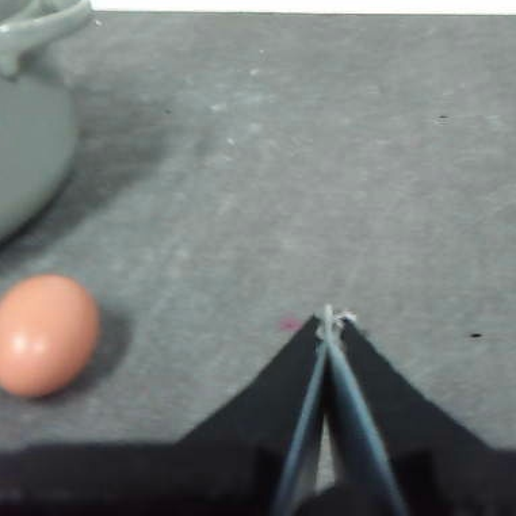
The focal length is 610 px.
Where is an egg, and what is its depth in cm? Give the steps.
Pixel: (42, 327)
Edges: (2, 297), (77, 372)
Span in the image = sqrt((77 - 2)^2 + (372 - 297)^2) = 106 px
Real span: about 4.7 cm
Depth = focal length * real span / span in the image = 610 * 4.7 / 106 = 27.0 cm
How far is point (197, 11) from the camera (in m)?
0.73
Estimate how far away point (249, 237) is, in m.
0.36
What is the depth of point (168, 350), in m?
0.29
